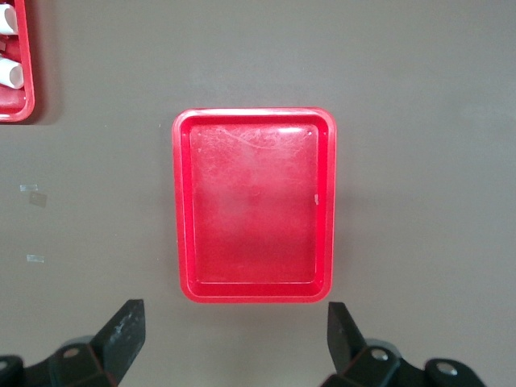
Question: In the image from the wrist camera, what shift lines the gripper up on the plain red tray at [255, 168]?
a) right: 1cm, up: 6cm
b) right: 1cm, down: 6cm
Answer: a) right: 1cm, up: 6cm

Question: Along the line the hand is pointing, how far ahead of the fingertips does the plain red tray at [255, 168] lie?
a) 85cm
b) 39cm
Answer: b) 39cm

